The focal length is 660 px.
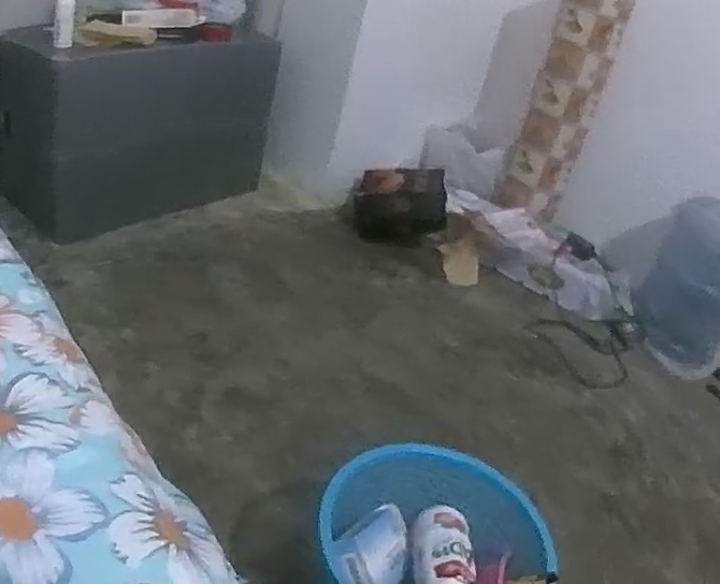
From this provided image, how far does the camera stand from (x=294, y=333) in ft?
3.877

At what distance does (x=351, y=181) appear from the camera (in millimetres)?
1694

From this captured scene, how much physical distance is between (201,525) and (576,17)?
59.61 inches

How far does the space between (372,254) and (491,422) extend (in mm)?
525

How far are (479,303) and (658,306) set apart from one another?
17.93 inches

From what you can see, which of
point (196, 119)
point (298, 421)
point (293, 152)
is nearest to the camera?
point (298, 421)

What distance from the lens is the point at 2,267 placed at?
354mm

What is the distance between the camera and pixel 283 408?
101.4 cm

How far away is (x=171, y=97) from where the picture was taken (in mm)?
1271

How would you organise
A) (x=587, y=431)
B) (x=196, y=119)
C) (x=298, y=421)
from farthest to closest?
(x=196, y=119), (x=587, y=431), (x=298, y=421)

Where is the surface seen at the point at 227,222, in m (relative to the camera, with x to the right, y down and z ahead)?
(-0.293, -0.161, 1.470)

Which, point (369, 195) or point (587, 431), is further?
point (369, 195)

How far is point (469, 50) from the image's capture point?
5.659 feet

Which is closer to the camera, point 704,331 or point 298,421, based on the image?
point 298,421

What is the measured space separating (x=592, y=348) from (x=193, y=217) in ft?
3.060

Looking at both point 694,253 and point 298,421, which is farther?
point 694,253

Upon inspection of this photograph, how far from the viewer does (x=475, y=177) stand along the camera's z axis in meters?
1.717

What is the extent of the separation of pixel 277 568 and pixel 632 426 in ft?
2.567

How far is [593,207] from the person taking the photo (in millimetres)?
1675

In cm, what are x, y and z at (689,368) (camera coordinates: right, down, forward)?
(79.5, 14.4, 144.3)

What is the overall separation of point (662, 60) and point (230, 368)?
1.264m

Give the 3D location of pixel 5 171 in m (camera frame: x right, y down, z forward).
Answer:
(-0.758, -0.302, 1.295)

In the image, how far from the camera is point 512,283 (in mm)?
1539
